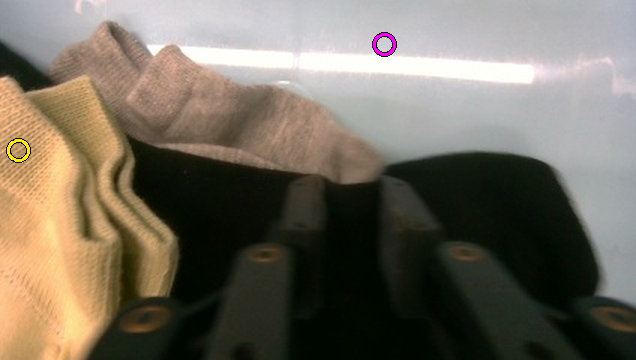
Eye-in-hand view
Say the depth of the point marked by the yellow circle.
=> Roughly 0.079 m from the viewpoint.
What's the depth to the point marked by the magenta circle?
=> Approximately 0.113 m.
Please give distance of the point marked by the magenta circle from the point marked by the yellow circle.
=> They're about 0.109 m apart.
